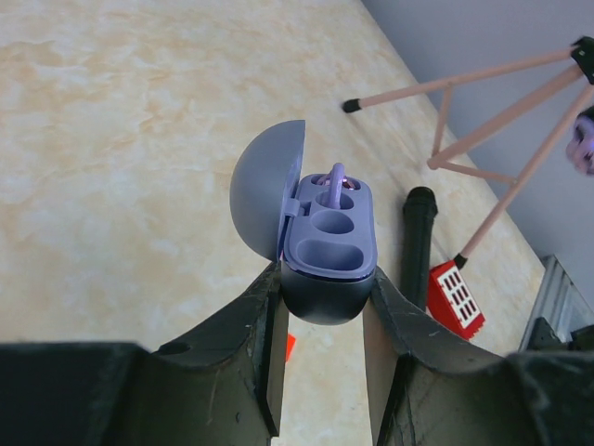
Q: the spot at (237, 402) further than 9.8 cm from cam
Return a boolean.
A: False
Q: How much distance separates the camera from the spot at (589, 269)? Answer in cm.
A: 80.3 cm.
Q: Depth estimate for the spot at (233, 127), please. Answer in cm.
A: 47.2 cm.
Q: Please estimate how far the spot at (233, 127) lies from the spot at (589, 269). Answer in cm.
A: 79.7 cm.
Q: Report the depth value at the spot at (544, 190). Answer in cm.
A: 79.0 cm.
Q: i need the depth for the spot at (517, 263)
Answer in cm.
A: 73.3 cm.
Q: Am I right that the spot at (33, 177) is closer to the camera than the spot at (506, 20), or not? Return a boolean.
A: True
